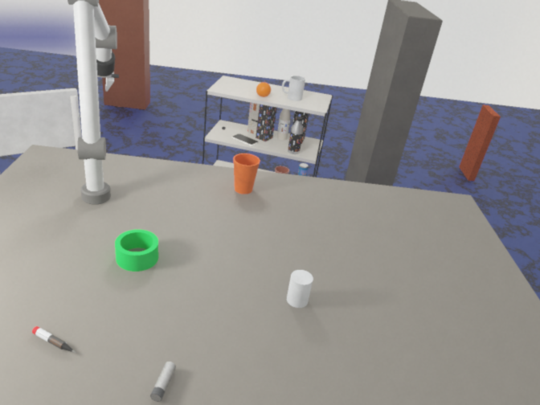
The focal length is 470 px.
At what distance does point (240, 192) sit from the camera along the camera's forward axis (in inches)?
55.70

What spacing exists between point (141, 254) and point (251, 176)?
0.45m

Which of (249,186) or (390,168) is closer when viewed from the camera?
(249,186)

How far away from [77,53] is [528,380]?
1.22 metres

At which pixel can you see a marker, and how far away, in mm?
[51,339], 865 mm

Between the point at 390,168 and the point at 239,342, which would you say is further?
the point at 390,168

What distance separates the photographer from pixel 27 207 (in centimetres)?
122.4

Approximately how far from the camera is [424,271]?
3.972ft

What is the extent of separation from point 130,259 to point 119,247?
4.0 cm

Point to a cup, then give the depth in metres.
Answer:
(245, 172), 1.368 metres

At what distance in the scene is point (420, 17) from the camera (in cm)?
215.7

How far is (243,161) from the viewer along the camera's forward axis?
1426 millimetres

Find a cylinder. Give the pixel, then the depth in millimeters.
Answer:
[299, 288], 1013 millimeters

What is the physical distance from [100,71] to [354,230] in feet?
2.77

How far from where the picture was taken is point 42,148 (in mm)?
1506

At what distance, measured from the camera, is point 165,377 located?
823mm

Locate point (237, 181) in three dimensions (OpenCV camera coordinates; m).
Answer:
(-0.097, -0.063, 1.397)

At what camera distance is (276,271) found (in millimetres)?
1136

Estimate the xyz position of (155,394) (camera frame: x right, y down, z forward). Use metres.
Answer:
(-0.195, 0.328, 0.794)

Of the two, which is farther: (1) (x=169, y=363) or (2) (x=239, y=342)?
(2) (x=239, y=342)
